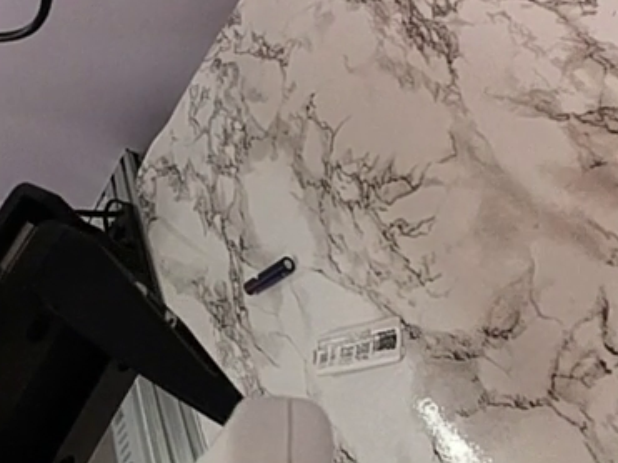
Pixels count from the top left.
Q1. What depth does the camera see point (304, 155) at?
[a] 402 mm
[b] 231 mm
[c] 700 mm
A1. [a] 402 mm

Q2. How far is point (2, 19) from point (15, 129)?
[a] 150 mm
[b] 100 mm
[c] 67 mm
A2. [a] 150 mm

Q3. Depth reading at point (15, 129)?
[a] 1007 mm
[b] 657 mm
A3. [b] 657 mm

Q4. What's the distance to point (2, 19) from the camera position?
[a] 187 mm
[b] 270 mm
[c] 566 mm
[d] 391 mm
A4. [c] 566 mm

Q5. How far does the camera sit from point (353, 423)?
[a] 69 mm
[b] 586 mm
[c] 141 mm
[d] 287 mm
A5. [d] 287 mm

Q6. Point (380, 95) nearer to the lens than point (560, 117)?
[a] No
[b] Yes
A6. [a] No

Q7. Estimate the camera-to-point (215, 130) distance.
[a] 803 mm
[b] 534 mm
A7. [b] 534 mm

